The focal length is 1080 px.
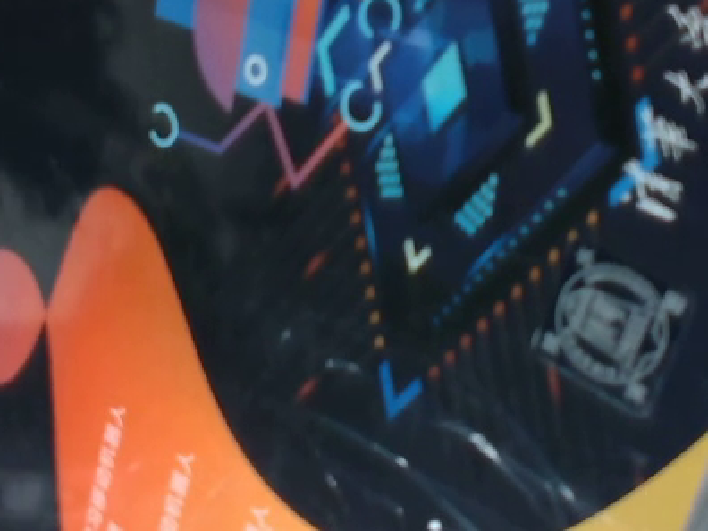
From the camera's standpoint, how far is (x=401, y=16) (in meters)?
0.134

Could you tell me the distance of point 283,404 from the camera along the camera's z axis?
0.530 feet

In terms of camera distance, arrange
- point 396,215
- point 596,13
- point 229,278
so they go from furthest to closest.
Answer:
point 229,278 > point 396,215 > point 596,13

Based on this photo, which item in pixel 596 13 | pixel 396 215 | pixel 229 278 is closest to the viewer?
pixel 596 13

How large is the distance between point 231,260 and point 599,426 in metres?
0.061

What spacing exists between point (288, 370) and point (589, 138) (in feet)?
0.196

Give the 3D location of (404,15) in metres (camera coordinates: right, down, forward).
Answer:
(0.006, -0.031, 0.134)

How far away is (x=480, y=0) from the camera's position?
0.418 feet

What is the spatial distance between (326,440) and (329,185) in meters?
0.038

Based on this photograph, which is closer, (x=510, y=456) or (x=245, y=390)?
(x=510, y=456)

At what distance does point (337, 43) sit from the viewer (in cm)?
14.1

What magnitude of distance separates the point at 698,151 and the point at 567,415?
1.43 inches

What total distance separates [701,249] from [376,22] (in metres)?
0.049

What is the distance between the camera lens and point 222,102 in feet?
0.508

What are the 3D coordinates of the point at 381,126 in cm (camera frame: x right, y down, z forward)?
(0.4, -1.8, 13.9)

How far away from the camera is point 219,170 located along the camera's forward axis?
0.159 meters

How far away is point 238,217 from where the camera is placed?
0.519ft

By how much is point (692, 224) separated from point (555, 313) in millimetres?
20

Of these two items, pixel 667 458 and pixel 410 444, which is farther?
pixel 410 444

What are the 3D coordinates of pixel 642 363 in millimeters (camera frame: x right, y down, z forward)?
(33, 11, 124)

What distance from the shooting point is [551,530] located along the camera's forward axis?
0.137 metres

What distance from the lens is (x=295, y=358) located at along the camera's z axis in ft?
0.518
